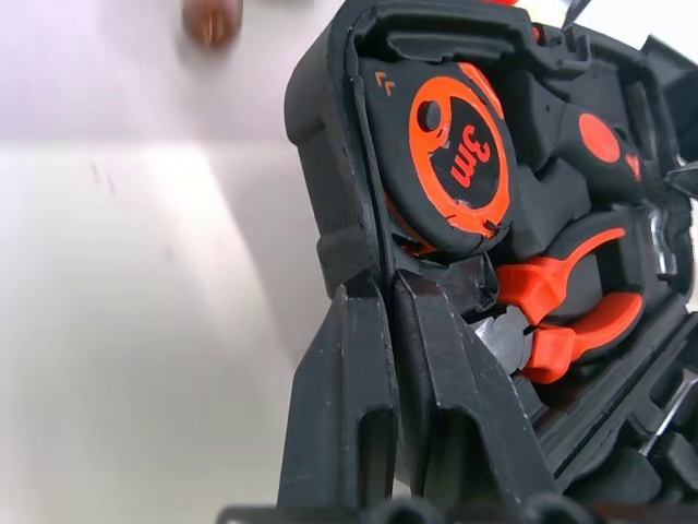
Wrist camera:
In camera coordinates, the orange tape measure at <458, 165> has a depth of 0.117 m.
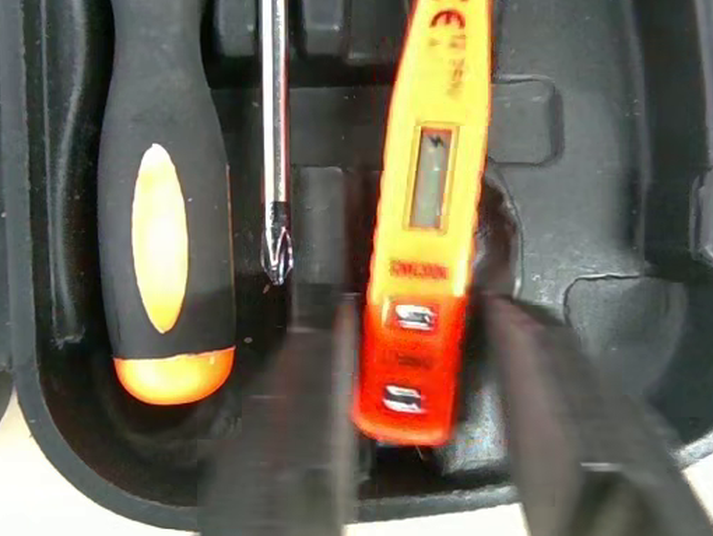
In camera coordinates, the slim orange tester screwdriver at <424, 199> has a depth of 0.114 m.
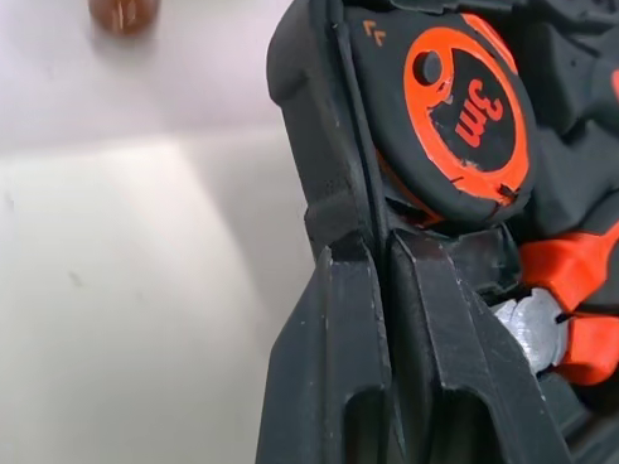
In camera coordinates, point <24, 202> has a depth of 0.166 m.
